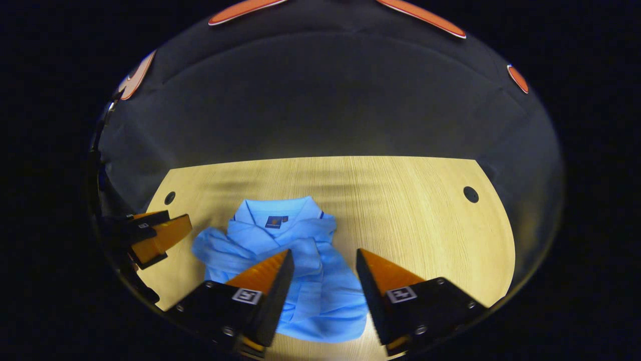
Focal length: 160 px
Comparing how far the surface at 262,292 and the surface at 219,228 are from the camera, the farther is the surface at 219,228.
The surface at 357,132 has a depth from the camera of 33 cm.
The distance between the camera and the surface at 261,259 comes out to 22 cm.
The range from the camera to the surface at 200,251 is 21 cm.
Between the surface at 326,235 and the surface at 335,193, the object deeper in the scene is the surface at 335,193.
